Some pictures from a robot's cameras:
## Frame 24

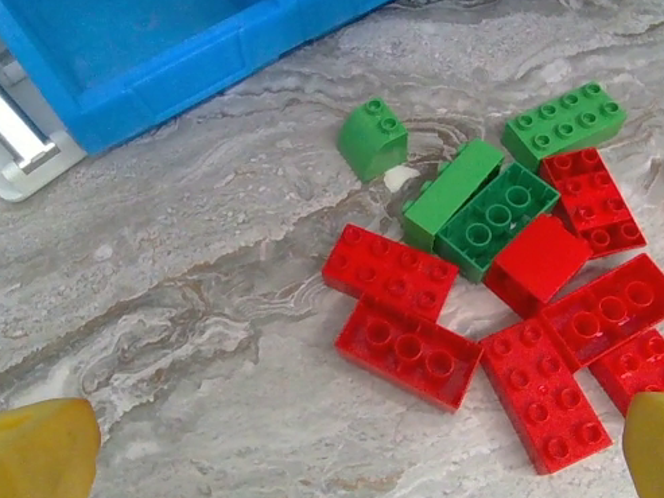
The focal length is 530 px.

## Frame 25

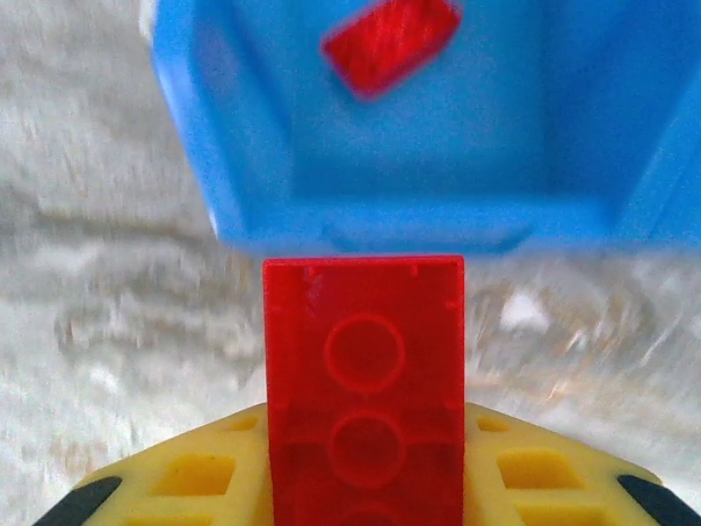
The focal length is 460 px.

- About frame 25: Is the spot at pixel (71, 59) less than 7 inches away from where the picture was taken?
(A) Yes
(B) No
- (B) No
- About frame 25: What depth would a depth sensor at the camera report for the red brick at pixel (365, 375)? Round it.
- 3 inches
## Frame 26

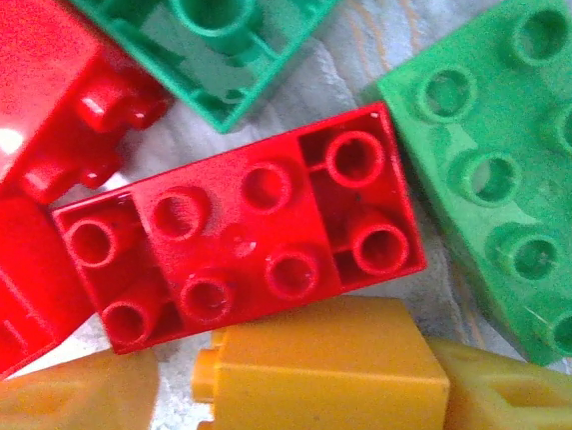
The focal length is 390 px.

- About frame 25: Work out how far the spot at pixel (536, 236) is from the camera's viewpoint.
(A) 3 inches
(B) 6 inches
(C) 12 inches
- (B) 6 inches
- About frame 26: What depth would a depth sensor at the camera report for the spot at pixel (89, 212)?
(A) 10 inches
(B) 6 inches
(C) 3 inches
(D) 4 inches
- (C) 3 inches
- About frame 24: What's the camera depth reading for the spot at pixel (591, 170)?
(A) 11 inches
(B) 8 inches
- (A) 11 inches
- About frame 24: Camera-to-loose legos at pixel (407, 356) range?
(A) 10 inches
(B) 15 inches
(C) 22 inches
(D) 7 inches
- (A) 10 inches
